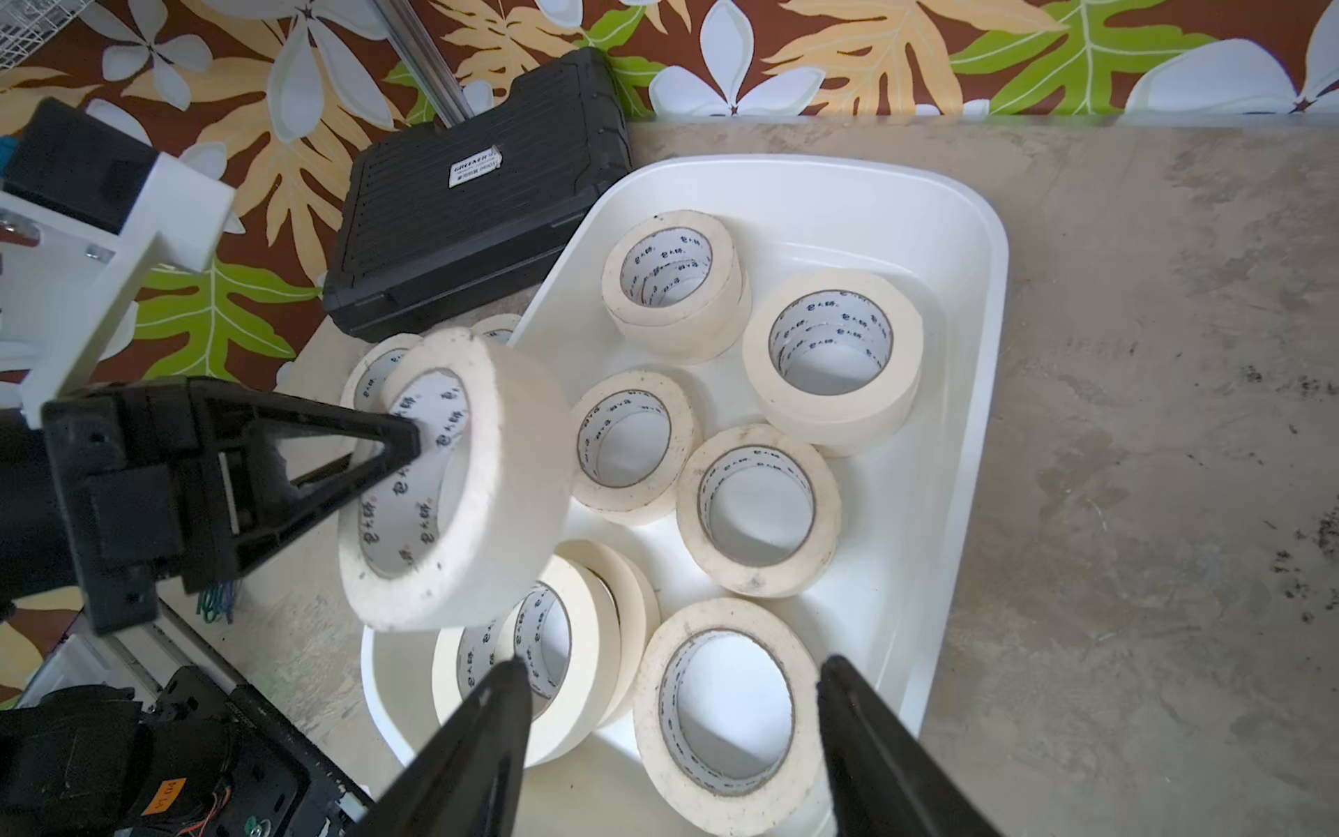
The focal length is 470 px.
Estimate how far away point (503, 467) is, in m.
0.155
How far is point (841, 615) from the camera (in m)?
0.313
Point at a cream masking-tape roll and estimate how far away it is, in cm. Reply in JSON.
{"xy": [755, 446], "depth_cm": 34.2}
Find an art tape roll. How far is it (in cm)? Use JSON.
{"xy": [834, 309], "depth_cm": 35.2}
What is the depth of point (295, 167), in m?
0.607
